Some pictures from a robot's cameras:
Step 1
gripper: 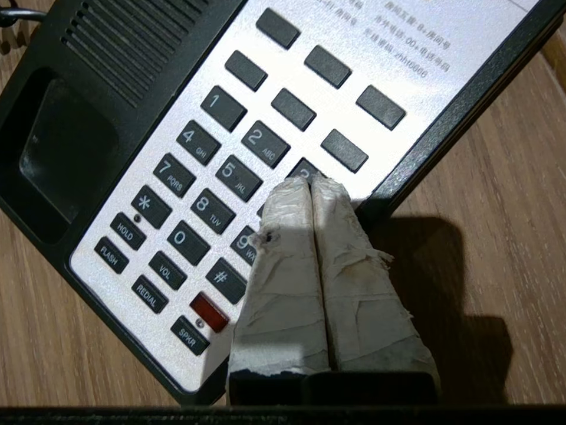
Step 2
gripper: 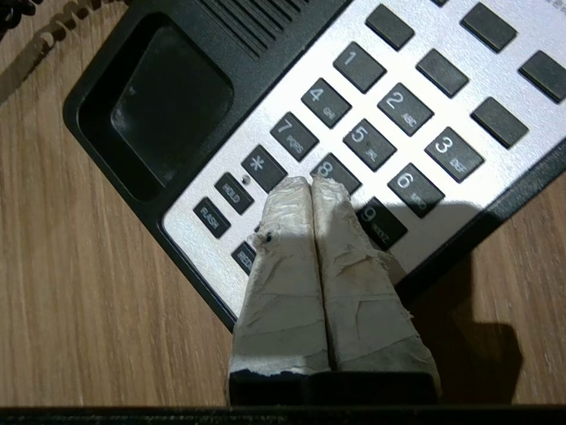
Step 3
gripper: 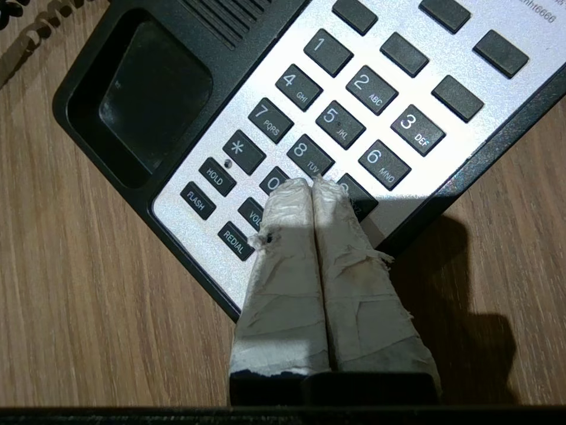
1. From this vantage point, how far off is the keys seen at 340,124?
Approx. 13.3 cm.
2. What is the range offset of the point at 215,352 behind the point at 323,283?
Approx. 9.4 cm.
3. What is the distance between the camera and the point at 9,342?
Approx. 20.6 cm.
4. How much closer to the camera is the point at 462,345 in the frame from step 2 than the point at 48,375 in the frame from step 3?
5.3 cm.
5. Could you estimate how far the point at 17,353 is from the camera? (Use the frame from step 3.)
Approx. 20.5 cm.
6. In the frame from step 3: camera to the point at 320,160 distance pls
Approx. 13.5 cm.
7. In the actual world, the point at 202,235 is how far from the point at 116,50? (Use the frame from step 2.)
Approx. 8.1 cm.
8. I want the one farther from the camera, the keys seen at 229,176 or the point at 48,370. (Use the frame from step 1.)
The point at 48,370.
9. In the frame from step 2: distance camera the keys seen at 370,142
Approx. 12.1 cm.
